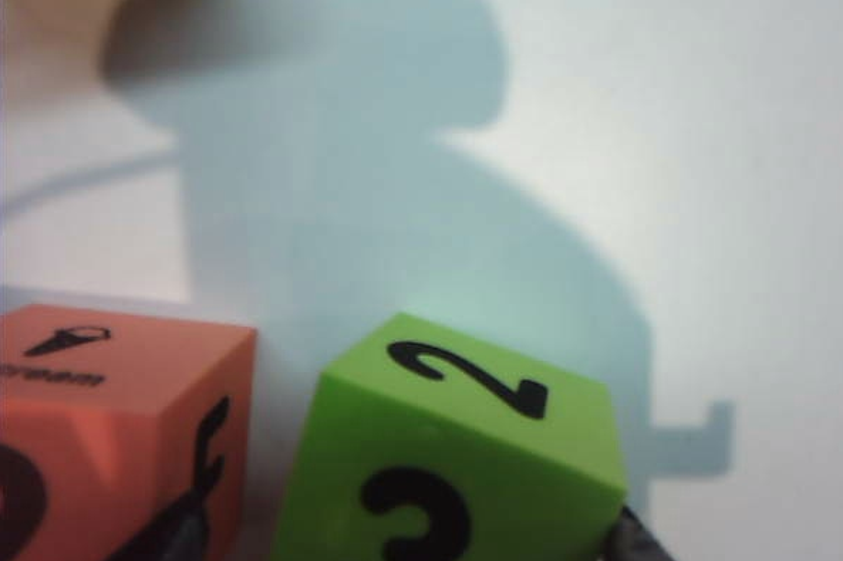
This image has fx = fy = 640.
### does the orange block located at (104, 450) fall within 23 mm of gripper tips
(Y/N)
N.

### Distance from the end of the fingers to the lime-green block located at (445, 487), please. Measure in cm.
Around 0.8 cm.

